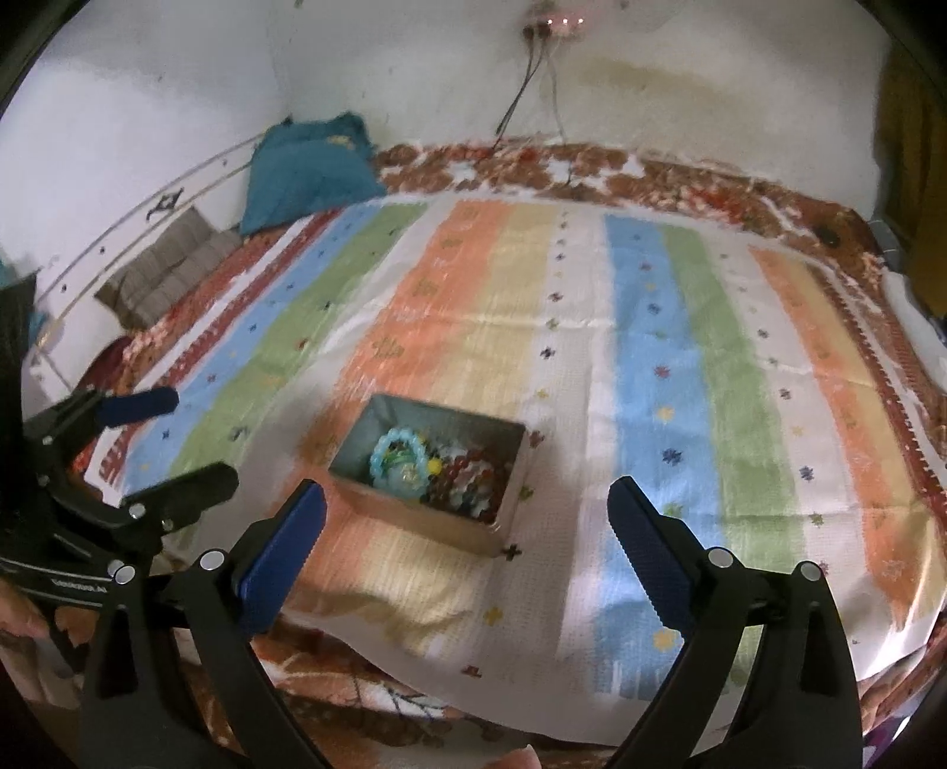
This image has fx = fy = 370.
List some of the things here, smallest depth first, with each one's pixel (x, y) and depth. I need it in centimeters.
- grey box: [508, 441], 29.3 cm
- turquoise bead bracelet: [405, 436], 33.9 cm
- striped blanket: [744, 388], 35.0 cm
- grey cushion: [205, 258], 66.1 cm
- teal pillow: [298, 171], 73.7 cm

